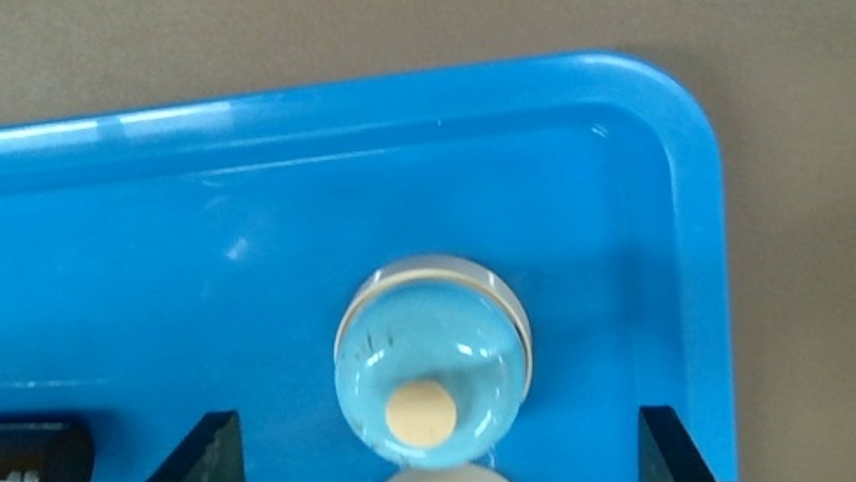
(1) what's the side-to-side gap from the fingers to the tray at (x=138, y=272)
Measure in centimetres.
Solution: 10.6 to the left
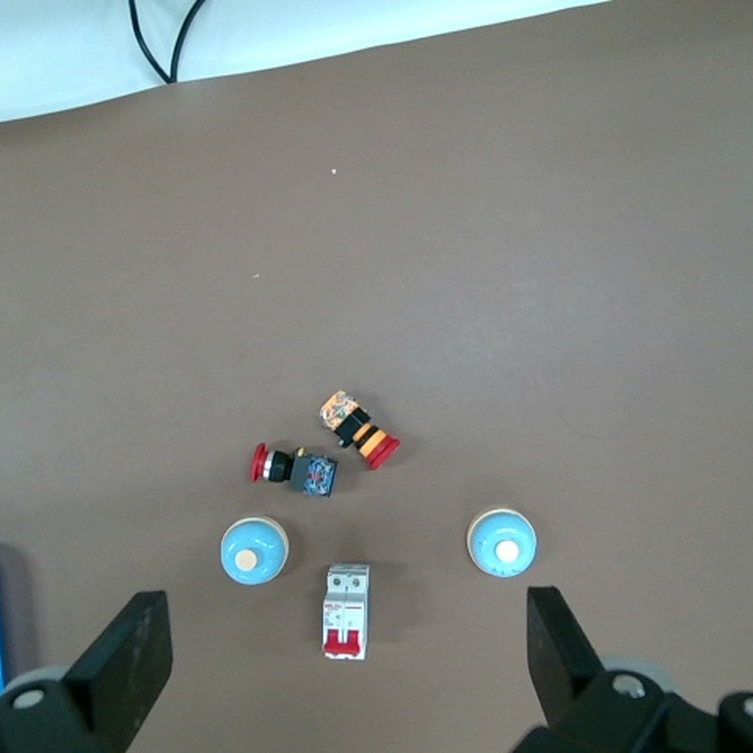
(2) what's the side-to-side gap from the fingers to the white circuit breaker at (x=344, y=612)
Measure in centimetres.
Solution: 2.4 to the left
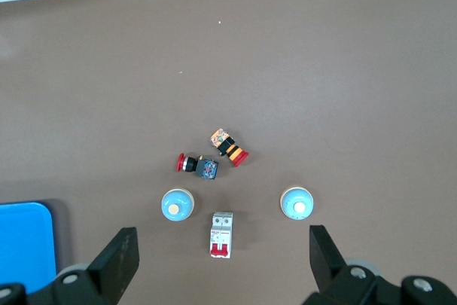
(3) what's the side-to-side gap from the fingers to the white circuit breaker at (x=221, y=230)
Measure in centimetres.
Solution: 2.4 to the left
